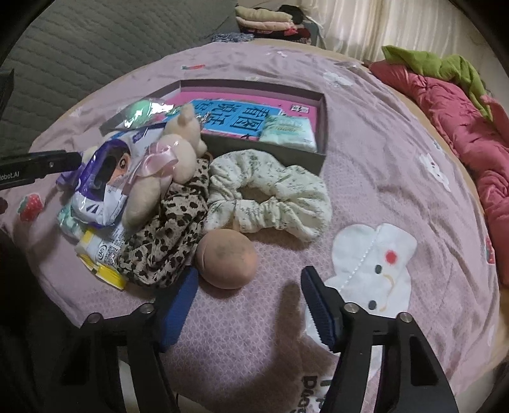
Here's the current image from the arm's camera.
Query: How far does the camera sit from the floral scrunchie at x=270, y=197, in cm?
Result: About 15.5 centimetres.
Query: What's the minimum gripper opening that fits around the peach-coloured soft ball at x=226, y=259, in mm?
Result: About 37 millimetres.
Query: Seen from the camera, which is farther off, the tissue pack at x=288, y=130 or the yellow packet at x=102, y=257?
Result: The tissue pack.
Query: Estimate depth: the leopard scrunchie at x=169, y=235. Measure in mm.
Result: About 100 millimetres.
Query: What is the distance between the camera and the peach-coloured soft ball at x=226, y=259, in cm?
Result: About 10.5 centimetres.
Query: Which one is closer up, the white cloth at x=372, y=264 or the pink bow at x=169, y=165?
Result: The pink bow.
